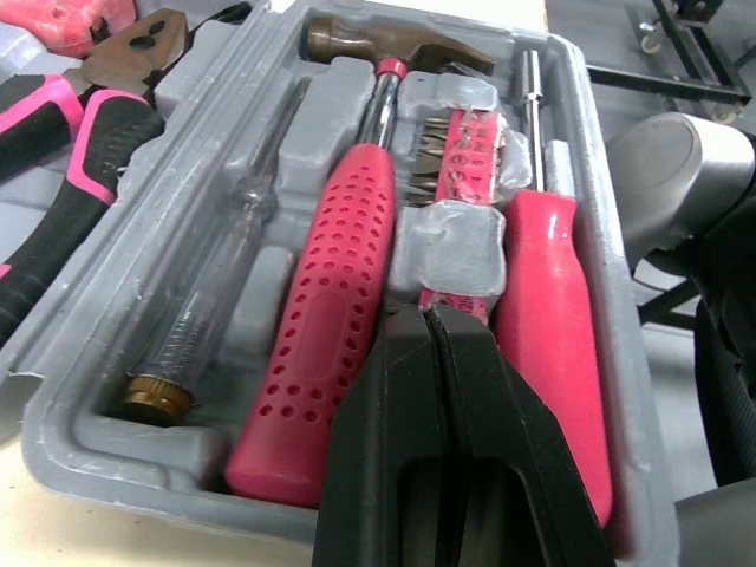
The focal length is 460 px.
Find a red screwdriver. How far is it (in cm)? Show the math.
Position in the image: (545, 325)
Endpoints: (503, 295), (586, 285)
Size in the image = sqrt((586 - 503)**2 + (295 - 285)**2) = 84 px
Real size ~ 2.0 cm
Depth = focal length * real size / size in the image = 460 * 2.0 / 84 = 11.0 cm
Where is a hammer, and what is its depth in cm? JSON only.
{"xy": [277, 463], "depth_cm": 7.9}
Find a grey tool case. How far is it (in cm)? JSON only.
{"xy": [66, 360], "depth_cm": 8.4}
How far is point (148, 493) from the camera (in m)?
0.08
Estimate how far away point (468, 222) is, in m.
0.12
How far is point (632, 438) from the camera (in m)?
0.09
